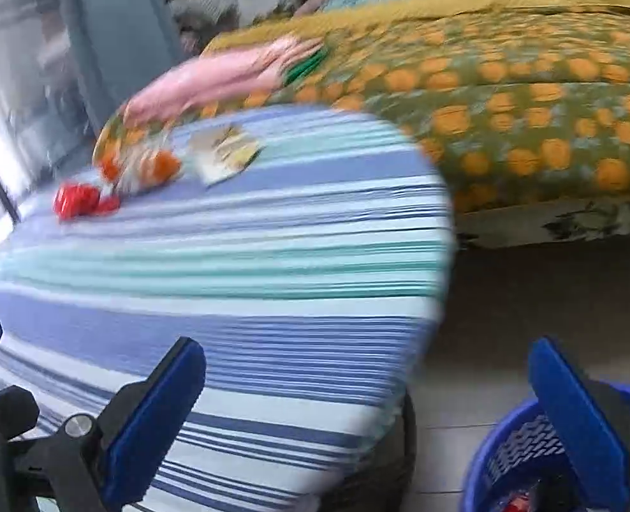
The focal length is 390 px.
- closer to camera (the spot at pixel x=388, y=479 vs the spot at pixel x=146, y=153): spot at pixel x=146, y=153
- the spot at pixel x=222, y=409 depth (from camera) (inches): 7.3
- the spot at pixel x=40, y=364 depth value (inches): 9.7
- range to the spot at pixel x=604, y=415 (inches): 2.5
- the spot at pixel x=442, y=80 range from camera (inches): 20.0
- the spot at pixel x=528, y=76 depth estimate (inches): 18.3
